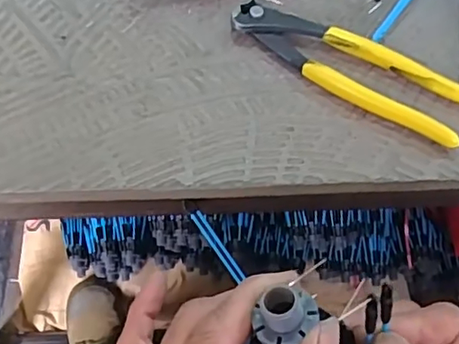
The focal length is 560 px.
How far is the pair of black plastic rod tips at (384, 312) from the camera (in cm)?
21.3
